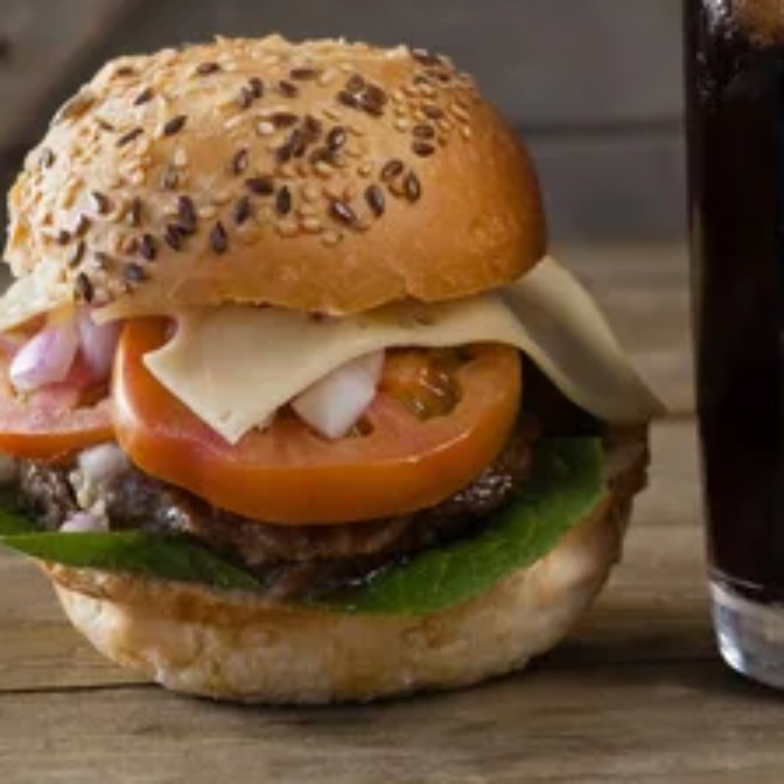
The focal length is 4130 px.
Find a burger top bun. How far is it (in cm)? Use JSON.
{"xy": [278, 180], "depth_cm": 65.0}
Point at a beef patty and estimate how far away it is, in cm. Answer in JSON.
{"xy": [281, 544], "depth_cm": 65.5}
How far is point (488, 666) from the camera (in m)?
0.678
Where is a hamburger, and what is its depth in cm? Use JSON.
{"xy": [295, 383], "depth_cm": 64.3}
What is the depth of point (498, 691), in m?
0.679
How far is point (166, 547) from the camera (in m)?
0.655
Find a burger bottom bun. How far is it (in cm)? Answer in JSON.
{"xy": [351, 642], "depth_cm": 66.2}
